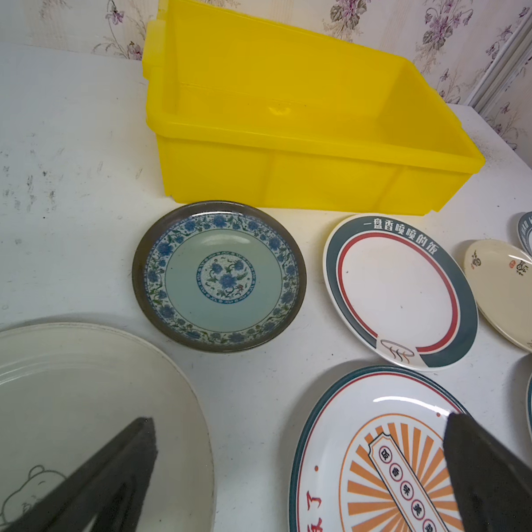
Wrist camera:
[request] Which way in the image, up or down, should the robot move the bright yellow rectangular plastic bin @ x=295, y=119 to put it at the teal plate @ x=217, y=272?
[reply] Down
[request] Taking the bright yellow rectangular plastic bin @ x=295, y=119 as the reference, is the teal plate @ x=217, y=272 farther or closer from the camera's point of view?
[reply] Closer
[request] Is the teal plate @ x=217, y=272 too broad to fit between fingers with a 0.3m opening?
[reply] No
